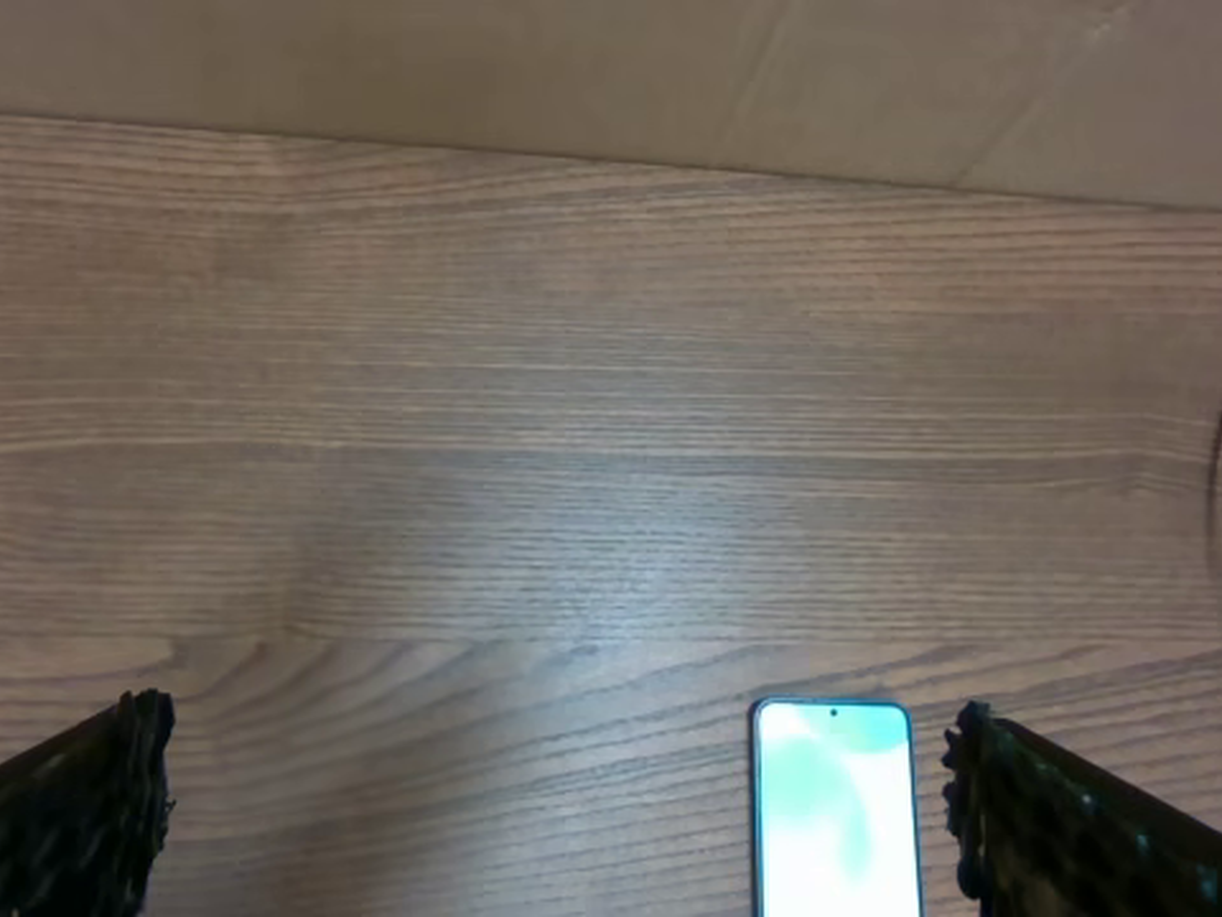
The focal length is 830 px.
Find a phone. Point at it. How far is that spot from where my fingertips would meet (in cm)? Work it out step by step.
Where the fingertips would meet: at (559, 753), depth ~ 9.5 cm
Phone: at (833, 767), depth ~ 37.6 cm
Ahead = object depth - fingertip depth = 37.6 - 9.5 = 28.1 cm
Right of the fingertips ~ 12.2 cm
Down from the fingertips ~ 10.7 cm
Straight-line distance = sqrt(ahead**2 + right**2 + down**2) = sqrt(28.1**2 + 12.2**2 + 10.7**2) = 32.4 cm
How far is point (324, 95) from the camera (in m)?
0.403
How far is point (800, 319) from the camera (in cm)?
44.1
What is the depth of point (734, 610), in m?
0.397
